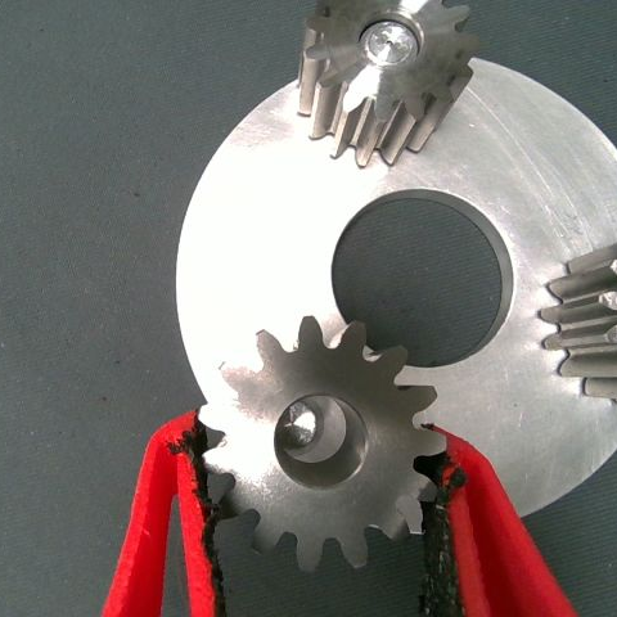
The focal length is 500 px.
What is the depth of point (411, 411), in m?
0.083
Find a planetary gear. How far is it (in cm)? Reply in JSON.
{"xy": [608, 318], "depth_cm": 11.4}
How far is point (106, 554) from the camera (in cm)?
13.5
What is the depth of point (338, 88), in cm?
12.0
